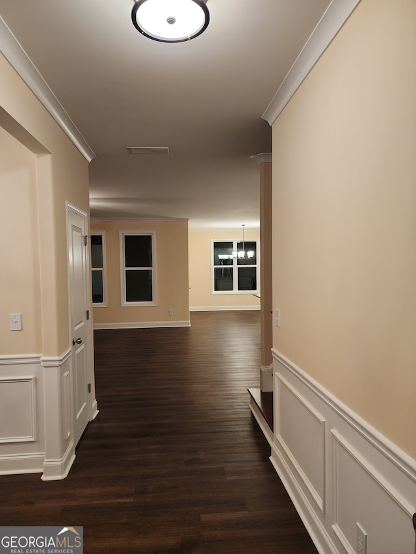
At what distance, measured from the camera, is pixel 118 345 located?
6496 millimetres

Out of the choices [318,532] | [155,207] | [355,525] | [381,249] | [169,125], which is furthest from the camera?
[155,207]

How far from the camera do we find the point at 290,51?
176cm

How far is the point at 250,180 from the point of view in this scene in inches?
174

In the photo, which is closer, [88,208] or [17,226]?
[17,226]

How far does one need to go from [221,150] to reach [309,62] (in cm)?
153

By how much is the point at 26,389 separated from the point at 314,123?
2600 millimetres

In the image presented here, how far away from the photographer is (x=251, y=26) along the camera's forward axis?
5.11 feet

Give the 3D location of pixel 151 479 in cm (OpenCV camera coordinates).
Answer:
(-40, 144, 239)

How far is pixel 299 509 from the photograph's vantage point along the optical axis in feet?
6.68

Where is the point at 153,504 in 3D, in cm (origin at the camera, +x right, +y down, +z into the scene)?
(-34, 145, 213)

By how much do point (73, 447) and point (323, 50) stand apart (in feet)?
10.4

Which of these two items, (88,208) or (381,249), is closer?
(381,249)

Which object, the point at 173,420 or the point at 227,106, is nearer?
the point at 227,106

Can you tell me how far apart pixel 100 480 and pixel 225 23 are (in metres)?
2.88

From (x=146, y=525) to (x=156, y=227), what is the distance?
679 centimetres

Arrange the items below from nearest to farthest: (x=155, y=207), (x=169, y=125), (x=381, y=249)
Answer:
1. (x=381, y=249)
2. (x=169, y=125)
3. (x=155, y=207)

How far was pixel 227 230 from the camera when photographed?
11008mm

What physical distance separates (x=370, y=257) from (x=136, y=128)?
2.17 m

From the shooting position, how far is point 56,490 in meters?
2.30

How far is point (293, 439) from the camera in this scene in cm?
216

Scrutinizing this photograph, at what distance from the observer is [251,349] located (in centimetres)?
611

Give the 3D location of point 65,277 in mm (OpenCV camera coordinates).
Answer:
(-1117, 0, 2645)
